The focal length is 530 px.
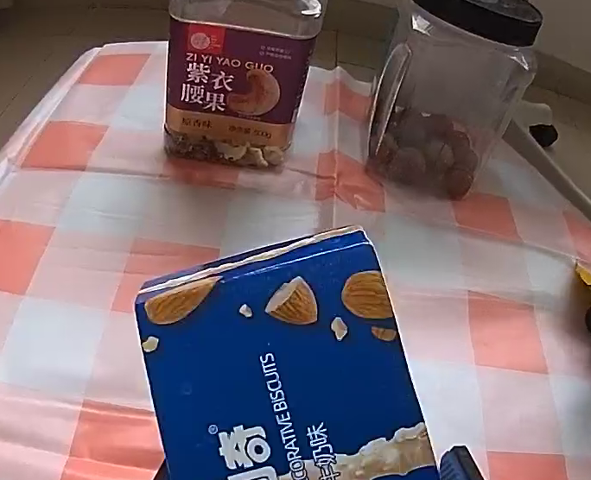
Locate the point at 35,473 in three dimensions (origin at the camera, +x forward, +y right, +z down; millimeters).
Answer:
(218, -128, 108)

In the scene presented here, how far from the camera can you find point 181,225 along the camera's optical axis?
1.118 ft

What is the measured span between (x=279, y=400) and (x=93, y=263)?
0.242 metres

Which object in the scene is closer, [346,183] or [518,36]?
[518,36]

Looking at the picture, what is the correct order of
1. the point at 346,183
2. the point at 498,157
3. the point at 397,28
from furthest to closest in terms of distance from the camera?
the point at 498,157, the point at 346,183, the point at 397,28

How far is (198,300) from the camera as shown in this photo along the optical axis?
4.35 inches

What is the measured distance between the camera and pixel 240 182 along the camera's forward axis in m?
0.377

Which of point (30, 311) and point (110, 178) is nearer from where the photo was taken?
point (30, 311)

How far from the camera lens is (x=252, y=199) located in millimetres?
366

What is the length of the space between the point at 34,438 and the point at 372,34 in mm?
1192

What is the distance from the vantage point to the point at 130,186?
0.359 metres

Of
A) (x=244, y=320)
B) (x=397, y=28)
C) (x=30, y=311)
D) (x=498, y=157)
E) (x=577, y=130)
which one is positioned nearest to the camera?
(x=244, y=320)

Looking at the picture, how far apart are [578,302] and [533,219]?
8.3 cm

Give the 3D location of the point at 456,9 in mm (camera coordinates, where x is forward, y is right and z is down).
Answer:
(308, 99, -151)

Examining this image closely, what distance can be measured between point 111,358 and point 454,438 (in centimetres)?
19.2

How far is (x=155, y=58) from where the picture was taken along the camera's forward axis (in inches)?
18.75

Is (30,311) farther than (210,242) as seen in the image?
No

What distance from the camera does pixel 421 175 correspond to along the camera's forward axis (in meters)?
0.402

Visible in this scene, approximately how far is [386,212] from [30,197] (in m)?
0.252

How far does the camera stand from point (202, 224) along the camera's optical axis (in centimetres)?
34.5

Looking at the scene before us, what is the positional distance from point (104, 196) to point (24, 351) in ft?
0.417

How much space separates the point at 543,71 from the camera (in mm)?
1221

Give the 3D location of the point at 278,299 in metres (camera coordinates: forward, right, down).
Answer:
(0.110, -0.003, 0.012)
